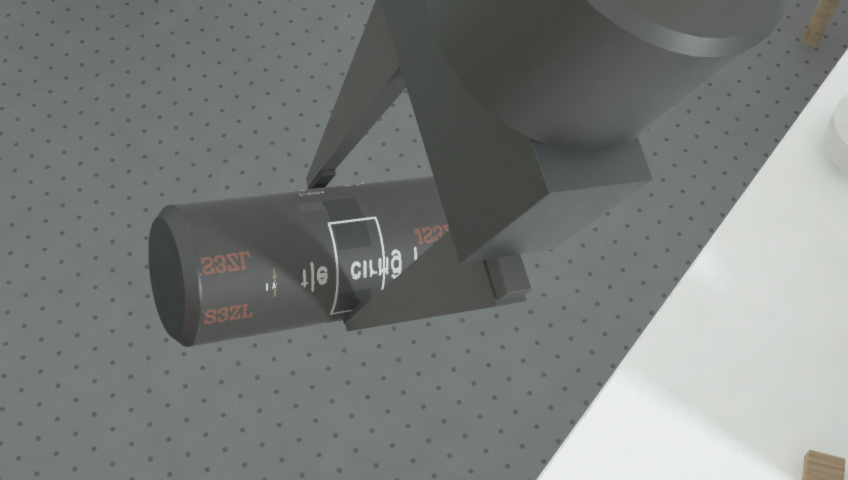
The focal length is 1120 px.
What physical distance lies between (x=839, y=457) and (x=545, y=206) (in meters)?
0.55

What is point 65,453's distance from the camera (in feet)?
4.80

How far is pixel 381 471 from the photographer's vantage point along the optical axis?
4.782ft

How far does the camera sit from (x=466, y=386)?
4.989ft

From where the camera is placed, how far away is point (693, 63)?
0.808 feet

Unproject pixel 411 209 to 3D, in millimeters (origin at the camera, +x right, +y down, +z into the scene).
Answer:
(-5, -12, 435)

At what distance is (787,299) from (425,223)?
1.565 feet

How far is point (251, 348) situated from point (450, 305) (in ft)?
4.01

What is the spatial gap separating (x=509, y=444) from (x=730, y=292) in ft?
2.30

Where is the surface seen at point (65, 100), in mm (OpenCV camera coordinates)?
(-565, -220, 1759)

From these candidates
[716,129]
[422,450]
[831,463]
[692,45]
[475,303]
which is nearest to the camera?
[692,45]

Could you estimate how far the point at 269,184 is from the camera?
168.4cm

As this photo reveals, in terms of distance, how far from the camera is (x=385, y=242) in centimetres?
42.5

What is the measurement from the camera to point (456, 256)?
13.65 inches

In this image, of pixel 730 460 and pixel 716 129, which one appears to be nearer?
pixel 730 460

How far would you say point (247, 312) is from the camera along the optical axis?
0.40m

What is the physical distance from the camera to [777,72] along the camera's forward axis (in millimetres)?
1810

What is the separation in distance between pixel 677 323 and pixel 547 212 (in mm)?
545

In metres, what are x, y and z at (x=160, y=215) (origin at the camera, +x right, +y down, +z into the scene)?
(-0.097, -0.009, 0.410)

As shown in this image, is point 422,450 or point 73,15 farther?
point 73,15

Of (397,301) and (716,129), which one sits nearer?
(397,301)

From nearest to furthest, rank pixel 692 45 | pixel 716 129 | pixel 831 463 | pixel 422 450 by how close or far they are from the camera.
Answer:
pixel 692 45 < pixel 831 463 < pixel 422 450 < pixel 716 129
